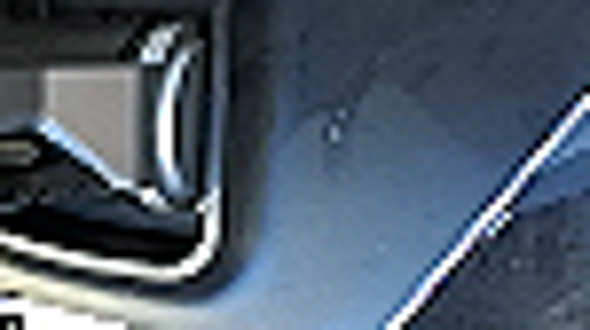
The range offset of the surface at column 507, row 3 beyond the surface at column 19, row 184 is 10.2 cm.
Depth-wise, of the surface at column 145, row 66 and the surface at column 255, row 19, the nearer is the surface at column 145, row 66.
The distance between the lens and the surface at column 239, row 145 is 46.8 cm.
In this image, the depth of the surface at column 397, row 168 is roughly 44.6 cm.
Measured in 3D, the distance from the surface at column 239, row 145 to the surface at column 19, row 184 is 17.4 cm.
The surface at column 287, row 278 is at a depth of 46.5 cm.
